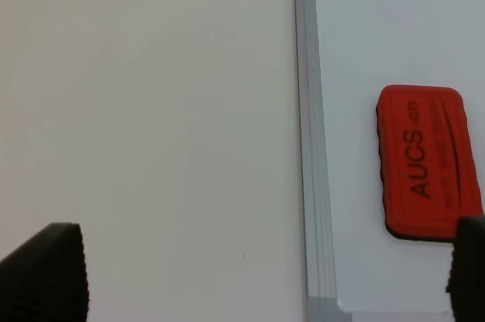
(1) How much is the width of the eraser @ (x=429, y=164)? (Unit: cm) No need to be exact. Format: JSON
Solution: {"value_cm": 6}
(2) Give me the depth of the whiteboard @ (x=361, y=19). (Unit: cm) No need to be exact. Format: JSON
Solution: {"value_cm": 48}
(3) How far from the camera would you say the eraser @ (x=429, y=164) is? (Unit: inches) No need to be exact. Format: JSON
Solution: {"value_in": 15}
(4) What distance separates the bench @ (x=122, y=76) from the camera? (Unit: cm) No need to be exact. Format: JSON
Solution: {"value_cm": 45}
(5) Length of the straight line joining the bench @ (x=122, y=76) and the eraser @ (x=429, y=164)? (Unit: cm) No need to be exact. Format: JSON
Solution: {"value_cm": 24}
